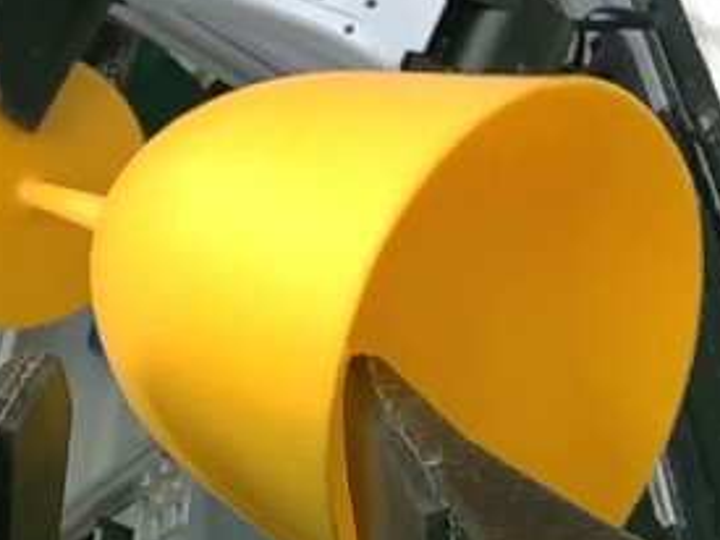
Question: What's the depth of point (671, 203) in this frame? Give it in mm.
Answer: 184 millimetres

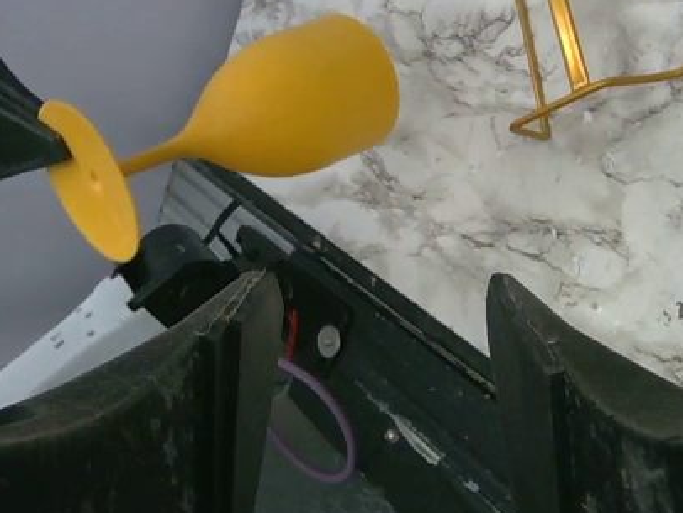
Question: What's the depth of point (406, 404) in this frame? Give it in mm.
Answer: 515 millimetres

